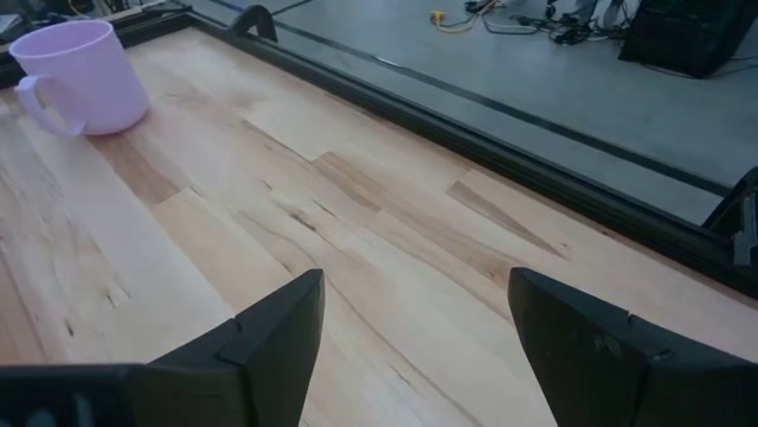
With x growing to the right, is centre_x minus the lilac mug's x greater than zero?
Yes
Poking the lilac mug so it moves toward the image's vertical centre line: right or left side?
Left
